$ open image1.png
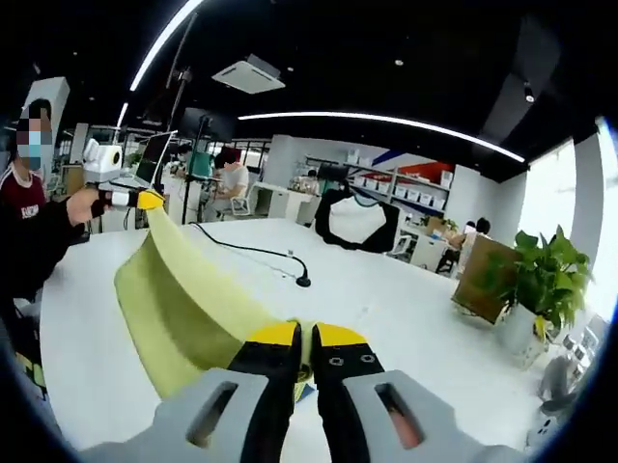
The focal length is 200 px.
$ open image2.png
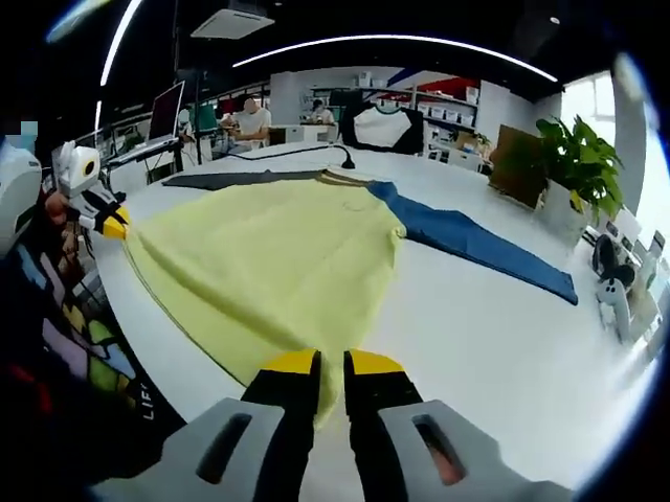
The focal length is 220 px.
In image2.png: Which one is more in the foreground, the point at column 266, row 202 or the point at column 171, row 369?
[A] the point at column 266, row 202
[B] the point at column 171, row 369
[B] the point at column 171, row 369

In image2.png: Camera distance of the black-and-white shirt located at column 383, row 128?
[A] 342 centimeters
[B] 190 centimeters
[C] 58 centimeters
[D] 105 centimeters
[D] 105 centimeters

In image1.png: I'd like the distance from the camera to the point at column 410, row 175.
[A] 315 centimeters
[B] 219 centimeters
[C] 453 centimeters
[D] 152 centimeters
[C] 453 centimeters

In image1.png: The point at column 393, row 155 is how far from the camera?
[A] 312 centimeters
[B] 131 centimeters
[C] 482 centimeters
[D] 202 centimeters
[C] 482 centimeters

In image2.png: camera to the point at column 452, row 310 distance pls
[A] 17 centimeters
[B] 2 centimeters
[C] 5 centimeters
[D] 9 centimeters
[A] 17 centimeters

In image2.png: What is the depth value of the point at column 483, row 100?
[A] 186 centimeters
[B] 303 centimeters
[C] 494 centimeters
[B] 303 centimeters

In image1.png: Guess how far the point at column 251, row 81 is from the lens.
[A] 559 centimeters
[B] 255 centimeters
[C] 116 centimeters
[B] 255 centimeters

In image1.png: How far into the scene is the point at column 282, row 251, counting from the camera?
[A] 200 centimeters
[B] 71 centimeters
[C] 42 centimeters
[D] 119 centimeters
[B] 71 centimeters

